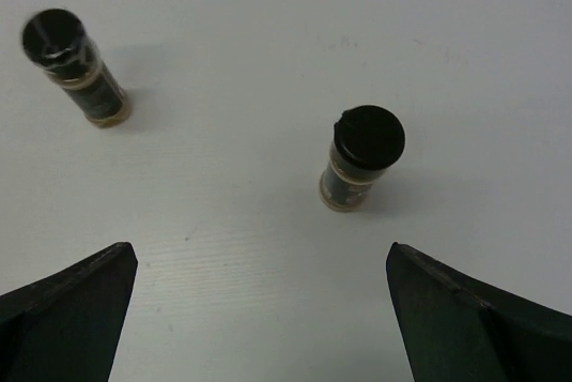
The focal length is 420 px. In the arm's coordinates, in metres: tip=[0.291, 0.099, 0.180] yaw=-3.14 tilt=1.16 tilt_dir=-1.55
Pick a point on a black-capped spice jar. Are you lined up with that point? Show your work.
Black-capped spice jar: at (367, 146)
Spot straight below the gripper: (269, 292)
Error right in the picture ≈ 0.058 m
Error up in the picture ≈ 0.073 m
Picture right, in the arm's axes = (cos(yaw), sin(yaw)) = (cos(-3.14), sin(-3.14)) = (-1.000, -0.002)
Picture up, in the arm's axes = (-sin(yaw), cos(yaw)) = (0.002, -1.000)
Move = error right * picture right + error up * picture up = 0.058 * (-1.000, -0.002) + 0.073 * (0.002, -1.000) = (-0.058, -0.073) m
Goal = tip + move = (0.291, 0.099) + (-0.058, -0.073) = (0.233, 0.026) m
Length of the move = sqrt((-0.058)^2 + (-0.073)^2) = 0.093 m
Lined up (within 0.02 m)? 0.093 >= 0.02, so no
